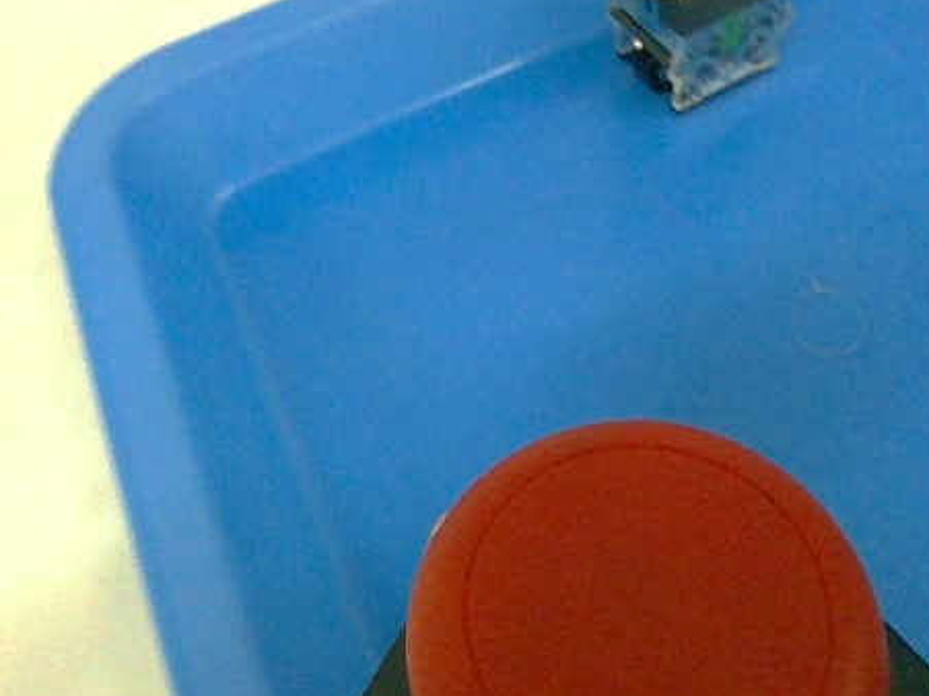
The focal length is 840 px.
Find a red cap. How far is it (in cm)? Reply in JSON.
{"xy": [649, 622], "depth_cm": 6.7}
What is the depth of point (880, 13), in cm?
22.6
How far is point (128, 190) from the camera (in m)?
0.180
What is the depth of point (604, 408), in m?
0.173
